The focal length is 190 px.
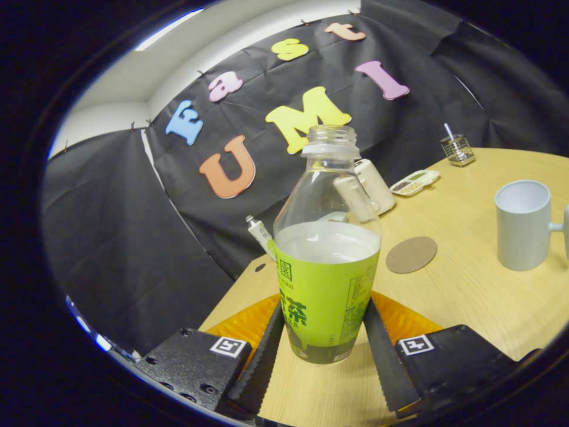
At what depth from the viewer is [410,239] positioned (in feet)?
1.034

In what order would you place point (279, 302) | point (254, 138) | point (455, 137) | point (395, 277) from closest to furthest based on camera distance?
point (279, 302)
point (395, 277)
point (455, 137)
point (254, 138)

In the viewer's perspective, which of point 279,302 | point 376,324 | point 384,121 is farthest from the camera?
point 384,121

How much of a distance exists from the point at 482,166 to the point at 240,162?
1002mm

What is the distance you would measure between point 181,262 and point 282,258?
93.0cm

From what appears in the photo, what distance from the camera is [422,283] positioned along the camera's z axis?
19.7 cm

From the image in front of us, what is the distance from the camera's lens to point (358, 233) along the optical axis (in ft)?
0.295

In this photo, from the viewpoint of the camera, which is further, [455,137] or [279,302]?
[455,137]

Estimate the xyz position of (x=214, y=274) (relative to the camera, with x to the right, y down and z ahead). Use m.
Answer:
(-0.386, 0.358, 0.912)

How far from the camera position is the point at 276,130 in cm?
81.0

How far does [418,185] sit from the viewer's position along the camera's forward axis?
48.5 centimetres

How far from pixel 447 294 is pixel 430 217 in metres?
0.254

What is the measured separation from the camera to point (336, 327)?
0.312 ft

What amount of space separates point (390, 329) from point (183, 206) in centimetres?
108.3

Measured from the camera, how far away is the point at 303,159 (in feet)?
2.644

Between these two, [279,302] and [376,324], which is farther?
[279,302]

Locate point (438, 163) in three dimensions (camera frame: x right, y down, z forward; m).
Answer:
(0.650, -0.261, 0.603)

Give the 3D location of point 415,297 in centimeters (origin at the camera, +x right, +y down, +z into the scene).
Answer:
(16.5, 13.0, 18.4)

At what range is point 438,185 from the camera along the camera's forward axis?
447 millimetres

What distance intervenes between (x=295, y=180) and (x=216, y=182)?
412 mm

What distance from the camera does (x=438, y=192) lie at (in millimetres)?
410

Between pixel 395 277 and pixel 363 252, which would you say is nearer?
pixel 363 252

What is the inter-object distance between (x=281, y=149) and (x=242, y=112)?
1.112ft
